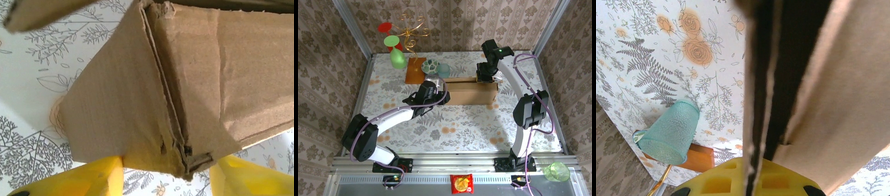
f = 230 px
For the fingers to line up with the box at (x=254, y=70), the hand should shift 1.3 inches to the right.
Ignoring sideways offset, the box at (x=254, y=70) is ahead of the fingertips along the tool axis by 0.4 inches.
